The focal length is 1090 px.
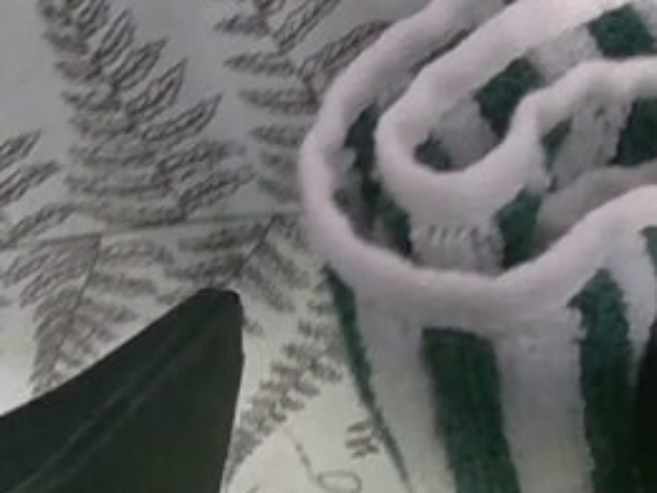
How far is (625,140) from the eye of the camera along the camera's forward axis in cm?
12.8

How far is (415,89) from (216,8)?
2.6 centimetres

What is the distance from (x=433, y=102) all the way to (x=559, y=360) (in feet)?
0.107

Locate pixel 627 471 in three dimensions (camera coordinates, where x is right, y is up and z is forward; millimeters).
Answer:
(39, -29, 140)

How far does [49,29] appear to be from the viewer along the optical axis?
126 mm

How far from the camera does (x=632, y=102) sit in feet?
0.415

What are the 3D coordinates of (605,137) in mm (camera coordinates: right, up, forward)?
(33, 13, 127)

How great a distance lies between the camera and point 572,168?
4.98 inches

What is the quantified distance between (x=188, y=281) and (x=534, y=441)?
0.053 metres

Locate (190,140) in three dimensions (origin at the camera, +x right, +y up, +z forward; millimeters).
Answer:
(-17, 14, 140)

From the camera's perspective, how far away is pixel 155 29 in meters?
0.130

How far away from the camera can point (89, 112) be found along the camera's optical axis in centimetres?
13.4

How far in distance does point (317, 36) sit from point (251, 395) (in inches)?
2.36

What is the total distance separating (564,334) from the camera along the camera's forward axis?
12.0 cm

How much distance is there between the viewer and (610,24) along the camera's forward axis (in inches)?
4.95

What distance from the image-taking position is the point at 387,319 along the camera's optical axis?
12.3 centimetres
